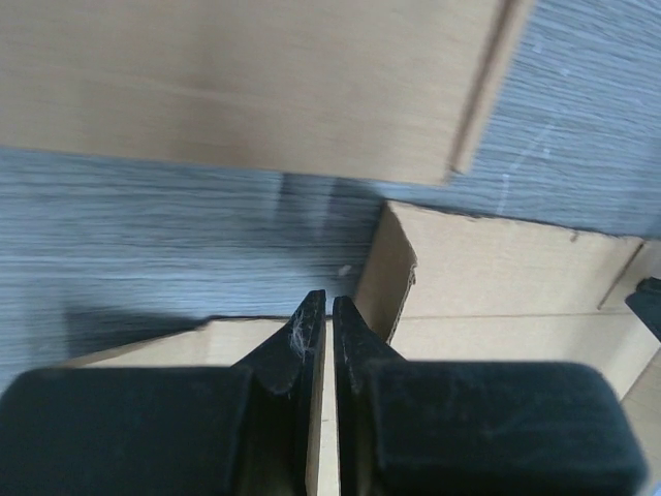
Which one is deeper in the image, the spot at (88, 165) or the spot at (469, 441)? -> The spot at (88, 165).
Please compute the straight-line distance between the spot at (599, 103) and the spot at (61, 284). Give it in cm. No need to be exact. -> Approximately 24 centimeters.
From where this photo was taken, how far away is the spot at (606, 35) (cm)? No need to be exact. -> Approximately 17 centimeters.
